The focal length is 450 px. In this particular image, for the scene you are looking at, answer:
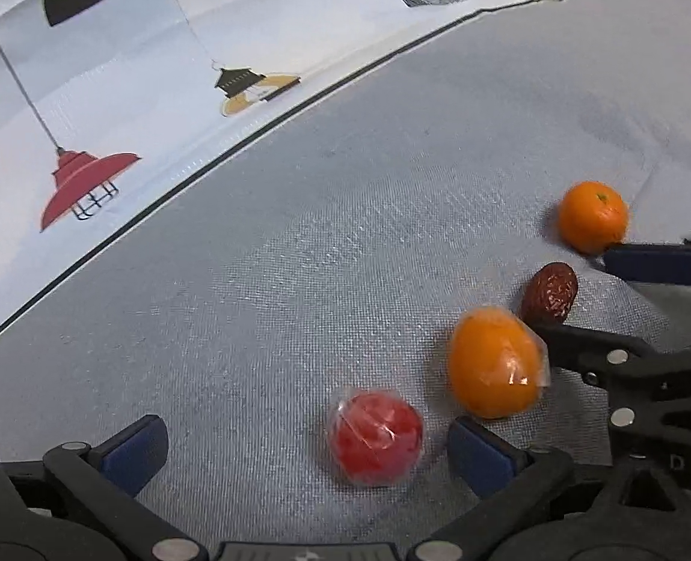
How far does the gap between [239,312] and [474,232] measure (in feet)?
0.38

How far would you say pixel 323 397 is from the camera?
16.3 centimetres

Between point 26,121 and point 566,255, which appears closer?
point 566,255

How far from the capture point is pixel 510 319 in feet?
0.49

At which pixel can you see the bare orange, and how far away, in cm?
(593, 215), 18.7 cm

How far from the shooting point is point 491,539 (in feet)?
0.20

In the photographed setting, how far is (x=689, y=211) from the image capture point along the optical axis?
20.3 cm

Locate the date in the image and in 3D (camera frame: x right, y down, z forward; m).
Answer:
(551, 291), at (0.086, 0.003, 0.172)

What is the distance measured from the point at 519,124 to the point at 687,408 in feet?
0.70

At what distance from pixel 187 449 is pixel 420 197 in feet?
0.52

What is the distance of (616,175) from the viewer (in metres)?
0.22

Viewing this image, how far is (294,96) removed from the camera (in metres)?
0.29

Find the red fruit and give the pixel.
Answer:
(375, 438)

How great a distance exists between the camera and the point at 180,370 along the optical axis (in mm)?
174

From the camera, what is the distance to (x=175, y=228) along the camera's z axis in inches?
8.88

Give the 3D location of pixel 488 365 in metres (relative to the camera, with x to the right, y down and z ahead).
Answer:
(0.048, 0.028, 0.142)

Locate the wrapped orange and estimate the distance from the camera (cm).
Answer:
[494, 363], 14.1 cm

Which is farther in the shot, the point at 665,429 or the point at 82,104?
the point at 82,104

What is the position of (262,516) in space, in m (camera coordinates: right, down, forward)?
(-0.027, 0.081, 0.136)

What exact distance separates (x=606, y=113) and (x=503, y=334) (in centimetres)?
22.3

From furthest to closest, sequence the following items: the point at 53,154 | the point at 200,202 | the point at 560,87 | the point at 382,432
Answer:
1. the point at 560,87
2. the point at 53,154
3. the point at 200,202
4. the point at 382,432

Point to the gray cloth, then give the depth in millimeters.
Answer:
(263, 285), 197 millimeters
